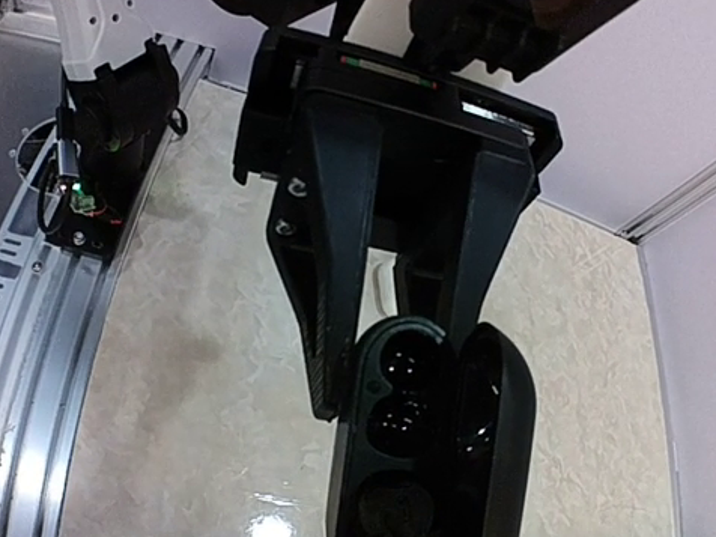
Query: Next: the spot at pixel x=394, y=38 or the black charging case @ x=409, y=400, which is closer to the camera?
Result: the black charging case @ x=409, y=400
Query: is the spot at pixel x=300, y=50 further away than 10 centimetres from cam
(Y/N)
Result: Y
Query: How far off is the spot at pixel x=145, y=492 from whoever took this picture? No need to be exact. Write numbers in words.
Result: thirty-six centimetres
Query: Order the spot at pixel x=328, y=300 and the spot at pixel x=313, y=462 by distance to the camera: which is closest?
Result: the spot at pixel x=328, y=300
